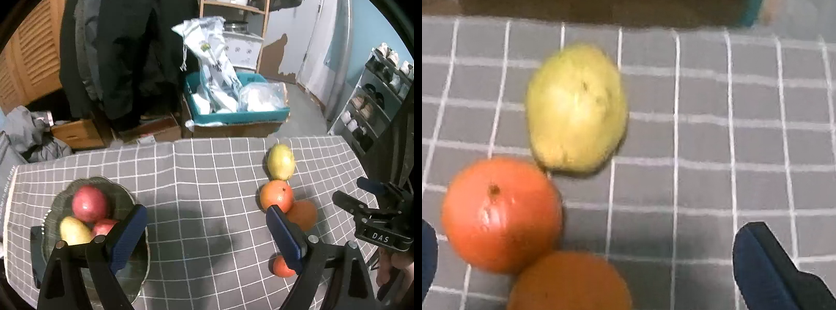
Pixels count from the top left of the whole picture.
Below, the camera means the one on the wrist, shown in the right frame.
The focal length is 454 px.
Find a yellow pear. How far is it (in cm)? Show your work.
Position in the image: (578, 105)
Endpoints: (568, 46), (584, 175)
Apparent span = √((584 − 568)² + (175 − 46)²) = 130 px
Physical span ≈ 7.5 cm
Distance = focal length × physical span / apparent span = 454 × 7.5 / 130 = 26.2 cm
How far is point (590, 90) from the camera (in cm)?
24.8
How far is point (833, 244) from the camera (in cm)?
25.4
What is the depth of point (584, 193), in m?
0.281
